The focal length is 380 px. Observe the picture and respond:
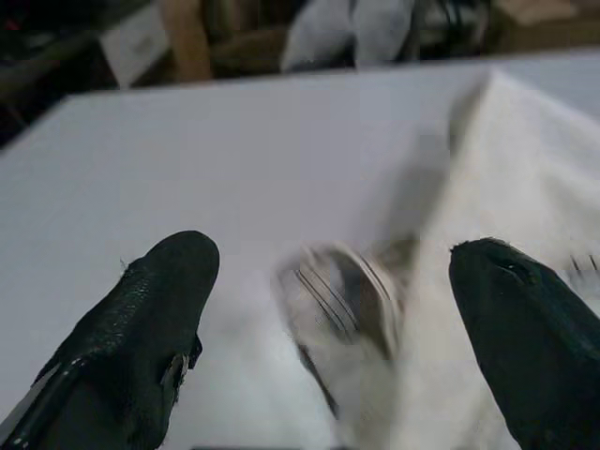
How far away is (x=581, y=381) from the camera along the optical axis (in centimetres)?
6.1

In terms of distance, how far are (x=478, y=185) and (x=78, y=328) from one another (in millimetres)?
210

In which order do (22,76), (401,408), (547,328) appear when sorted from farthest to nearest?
1. (22,76)
2. (401,408)
3. (547,328)

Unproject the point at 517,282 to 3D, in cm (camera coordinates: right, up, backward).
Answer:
(4.2, -1.1, -7.4)

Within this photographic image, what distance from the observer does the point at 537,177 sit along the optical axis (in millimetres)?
225

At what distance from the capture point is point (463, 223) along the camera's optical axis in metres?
0.201

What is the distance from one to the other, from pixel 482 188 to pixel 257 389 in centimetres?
16.5

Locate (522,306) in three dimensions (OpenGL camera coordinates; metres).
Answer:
(0.042, -0.016, -0.072)

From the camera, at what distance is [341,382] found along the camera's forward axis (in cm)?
18.4

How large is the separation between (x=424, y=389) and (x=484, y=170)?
13.6 cm

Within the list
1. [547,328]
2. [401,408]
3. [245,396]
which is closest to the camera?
[547,328]

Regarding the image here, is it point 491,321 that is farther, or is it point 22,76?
point 22,76

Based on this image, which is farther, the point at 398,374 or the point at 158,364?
the point at 398,374

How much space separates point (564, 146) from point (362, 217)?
0.136 m

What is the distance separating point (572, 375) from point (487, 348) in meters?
0.023

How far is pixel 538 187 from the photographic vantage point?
22.2 centimetres

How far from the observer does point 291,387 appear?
194 mm

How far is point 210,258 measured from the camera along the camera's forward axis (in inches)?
3.80

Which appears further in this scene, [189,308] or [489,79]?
[489,79]

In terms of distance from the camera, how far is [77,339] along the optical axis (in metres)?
0.061

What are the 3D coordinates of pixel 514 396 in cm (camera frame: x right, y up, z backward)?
(4.2, -3.4, -7.5)

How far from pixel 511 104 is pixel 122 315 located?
0.264 meters

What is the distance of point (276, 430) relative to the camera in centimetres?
18.0
